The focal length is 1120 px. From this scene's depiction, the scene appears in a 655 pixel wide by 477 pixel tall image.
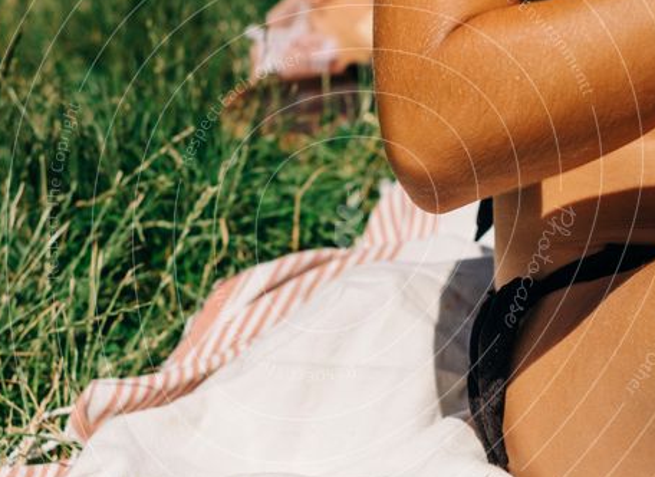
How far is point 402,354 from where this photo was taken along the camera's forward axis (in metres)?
1.01

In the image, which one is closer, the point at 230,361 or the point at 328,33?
the point at 230,361

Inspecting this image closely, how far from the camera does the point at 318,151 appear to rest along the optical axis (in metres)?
1.46

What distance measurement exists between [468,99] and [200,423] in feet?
1.59

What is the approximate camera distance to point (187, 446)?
3.14 feet

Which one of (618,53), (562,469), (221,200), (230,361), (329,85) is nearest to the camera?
(618,53)

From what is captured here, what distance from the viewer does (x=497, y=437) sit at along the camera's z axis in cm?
84

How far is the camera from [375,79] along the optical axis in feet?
2.18

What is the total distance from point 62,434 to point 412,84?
0.52m

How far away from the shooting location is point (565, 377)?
2.42 ft

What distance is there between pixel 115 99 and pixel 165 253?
0.24 meters

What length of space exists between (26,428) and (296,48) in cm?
85

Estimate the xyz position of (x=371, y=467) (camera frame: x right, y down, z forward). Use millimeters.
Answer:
(36, 188, 913)

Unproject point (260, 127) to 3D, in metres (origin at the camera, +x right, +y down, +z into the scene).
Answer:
(-0.08, -0.13, 1.36)

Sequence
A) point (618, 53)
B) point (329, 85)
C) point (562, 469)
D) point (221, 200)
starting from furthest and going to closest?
point (329, 85) → point (221, 200) → point (562, 469) → point (618, 53)

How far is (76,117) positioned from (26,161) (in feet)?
0.26

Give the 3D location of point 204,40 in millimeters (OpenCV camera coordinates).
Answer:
(-177, -284, 1628)

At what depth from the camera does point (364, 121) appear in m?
1.51

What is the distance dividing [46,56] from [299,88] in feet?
1.39

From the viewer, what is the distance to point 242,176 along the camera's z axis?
1.33 metres

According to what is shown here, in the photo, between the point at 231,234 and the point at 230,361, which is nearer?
the point at 230,361

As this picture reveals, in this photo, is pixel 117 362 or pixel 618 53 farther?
pixel 117 362

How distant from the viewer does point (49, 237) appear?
110 centimetres
